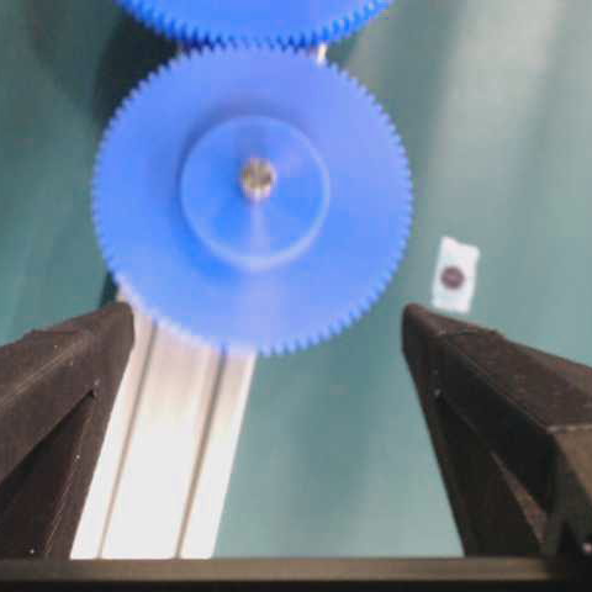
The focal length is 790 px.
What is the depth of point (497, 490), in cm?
12.4
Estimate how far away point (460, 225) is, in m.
0.36
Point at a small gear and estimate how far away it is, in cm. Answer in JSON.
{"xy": [253, 179], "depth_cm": 26.9}
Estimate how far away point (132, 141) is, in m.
0.30
